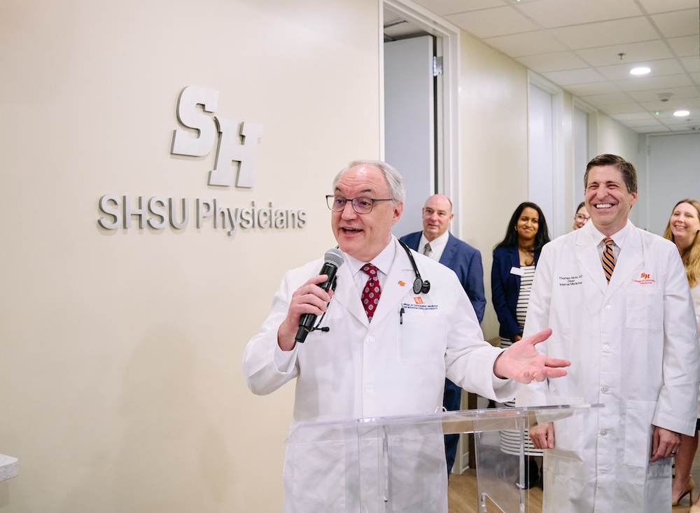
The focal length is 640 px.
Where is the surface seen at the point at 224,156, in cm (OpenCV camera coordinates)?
(-55, -44, 282)

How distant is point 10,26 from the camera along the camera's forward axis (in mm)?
2080

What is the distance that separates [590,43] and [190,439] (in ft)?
15.3

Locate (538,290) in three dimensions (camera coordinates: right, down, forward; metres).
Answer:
(0.78, 0.14, 2.65)

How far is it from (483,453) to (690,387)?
4.56 ft

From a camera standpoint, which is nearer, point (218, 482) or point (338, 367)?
point (338, 367)

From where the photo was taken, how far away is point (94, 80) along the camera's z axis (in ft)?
7.59

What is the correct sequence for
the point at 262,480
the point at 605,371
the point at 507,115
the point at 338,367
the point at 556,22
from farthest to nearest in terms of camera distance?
1. the point at 507,115
2. the point at 556,22
3. the point at 262,480
4. the point at 605,371
5. the point at 338,367

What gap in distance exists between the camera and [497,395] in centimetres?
191

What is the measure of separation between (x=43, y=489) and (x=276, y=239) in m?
1.48

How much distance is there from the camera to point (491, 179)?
5613 mm

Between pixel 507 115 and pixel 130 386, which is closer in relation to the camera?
pixel 130 386

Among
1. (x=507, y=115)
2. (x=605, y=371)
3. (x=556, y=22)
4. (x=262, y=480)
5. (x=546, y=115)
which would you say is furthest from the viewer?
(x=546, y=115)

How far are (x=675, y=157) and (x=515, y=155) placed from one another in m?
6.86

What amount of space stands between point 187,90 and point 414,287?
1303 mm

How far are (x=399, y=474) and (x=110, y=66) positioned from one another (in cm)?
182

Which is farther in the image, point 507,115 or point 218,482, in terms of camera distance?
point 507,115

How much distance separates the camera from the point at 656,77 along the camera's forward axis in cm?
683

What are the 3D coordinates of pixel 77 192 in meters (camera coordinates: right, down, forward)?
(-0.96, -0.22, 2.26)

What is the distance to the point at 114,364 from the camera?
240 cm

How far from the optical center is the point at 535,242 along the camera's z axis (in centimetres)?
463

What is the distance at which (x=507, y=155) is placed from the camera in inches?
232

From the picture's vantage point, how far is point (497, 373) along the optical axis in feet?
6.14
